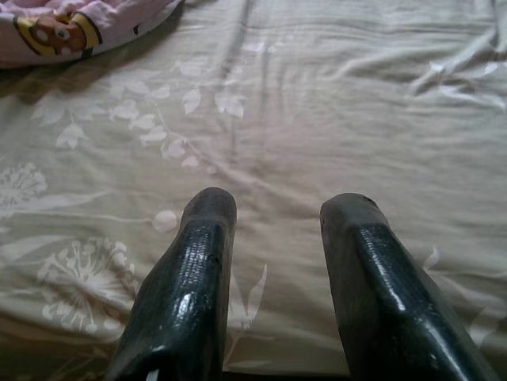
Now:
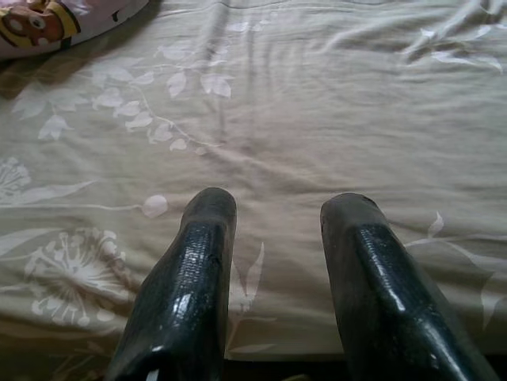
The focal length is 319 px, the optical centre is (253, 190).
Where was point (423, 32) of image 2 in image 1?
[432, 65]
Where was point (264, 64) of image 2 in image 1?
[277, 87]
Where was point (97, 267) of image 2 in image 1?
[107, 277]
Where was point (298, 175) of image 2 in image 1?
[303, 200]
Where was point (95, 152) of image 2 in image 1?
[110, 164]
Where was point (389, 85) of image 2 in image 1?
[396, 116]
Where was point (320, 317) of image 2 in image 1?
[316, 339]
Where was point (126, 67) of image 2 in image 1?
[143, 79]
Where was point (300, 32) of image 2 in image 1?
[314, 57]
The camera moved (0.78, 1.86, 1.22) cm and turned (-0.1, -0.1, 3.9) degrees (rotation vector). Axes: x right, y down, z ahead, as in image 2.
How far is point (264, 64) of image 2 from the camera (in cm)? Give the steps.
In image 1: (277, 87)
Lens distortion: small
With the camera's turn undone = (277, 87) rotated by (0.1, 0.1, -3.9) degrees = (270, 85)
Shift in y = 85 - 64 = 21 px
Pixels from centre = 85 - 190 = -105 px
Depth = (focal length * move down - pixels from centre * move ahead) / shift = (319 * 1.86 - (-105) * 1.22) / 21 = (593.34 - (-128.1)) / 21 = 721.44 / 21 = 34.4 cm
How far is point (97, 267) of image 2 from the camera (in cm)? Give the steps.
In image 1: (107, 277)
Lens distortion: small
With the camera's turn undone = (107, 277) rotated by (0.1, 0.1, -3.9) degrees = (114, 286)
Shift in y = 286 - 267 = 19 px
Pixels from centre = 286 - 190 = 96 px
Depth = (focal length * move down - pixels from centre * move ahead) / shift = (319 * 1.86 - 96 * 1.22) / 19 = (593.34 - 117.12) / 19 = 476.22 / 19 = 25.1 cm
